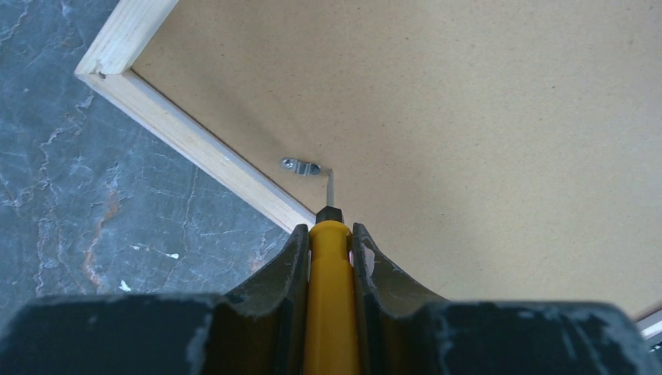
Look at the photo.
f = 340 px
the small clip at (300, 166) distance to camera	196 mm
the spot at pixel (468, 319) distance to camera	33 mm
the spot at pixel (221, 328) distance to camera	33 mm
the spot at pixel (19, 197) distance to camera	200 mm
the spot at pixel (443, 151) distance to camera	198 mm
